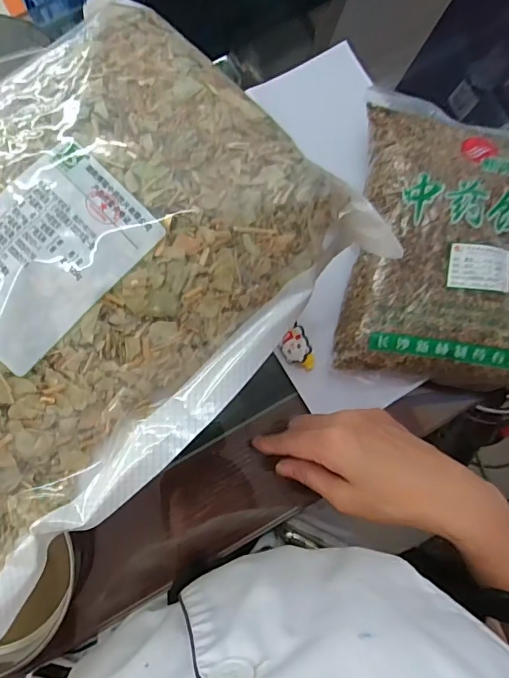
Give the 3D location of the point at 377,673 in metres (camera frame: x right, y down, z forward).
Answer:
(0.047, 0.133, 0.180)

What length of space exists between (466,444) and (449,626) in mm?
1160

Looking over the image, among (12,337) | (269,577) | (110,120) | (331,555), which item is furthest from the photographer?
(331,555)

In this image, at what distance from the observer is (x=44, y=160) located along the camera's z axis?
0.219 metres

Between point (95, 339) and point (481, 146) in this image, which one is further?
point (481, 146)

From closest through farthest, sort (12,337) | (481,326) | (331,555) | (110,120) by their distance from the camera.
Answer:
(12,337) < (110,120) < (331,555) < (481,326)

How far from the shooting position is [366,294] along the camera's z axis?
378 millimetres

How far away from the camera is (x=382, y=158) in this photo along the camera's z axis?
1.319 ft

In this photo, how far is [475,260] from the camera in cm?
38.0

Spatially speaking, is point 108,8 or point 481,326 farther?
point 481,326

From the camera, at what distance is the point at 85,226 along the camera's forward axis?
8.41 inches

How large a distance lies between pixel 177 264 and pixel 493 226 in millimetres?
271

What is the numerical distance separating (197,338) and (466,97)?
4.941 feet

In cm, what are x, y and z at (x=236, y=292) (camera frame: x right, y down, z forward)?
(-1.2, -2.2, 24.0)

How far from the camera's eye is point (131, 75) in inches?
9.50

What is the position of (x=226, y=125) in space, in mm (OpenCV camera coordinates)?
(-17, -105, 245)

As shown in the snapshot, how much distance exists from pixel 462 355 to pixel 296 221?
0.647 ft

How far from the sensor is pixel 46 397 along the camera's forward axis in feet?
0.695

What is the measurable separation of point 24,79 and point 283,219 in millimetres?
155

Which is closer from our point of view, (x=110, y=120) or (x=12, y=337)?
(x=12, y=337)

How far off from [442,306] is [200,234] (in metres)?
0.223

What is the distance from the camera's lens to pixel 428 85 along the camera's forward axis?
59.24 inches

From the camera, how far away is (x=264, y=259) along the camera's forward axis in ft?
0.800
